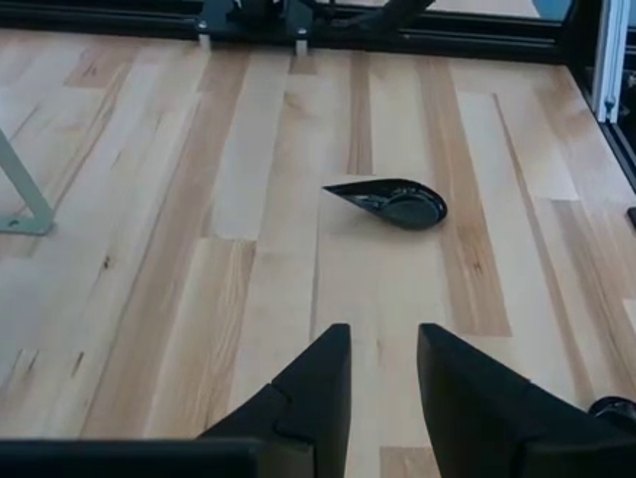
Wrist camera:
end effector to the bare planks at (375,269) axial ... 9 inches
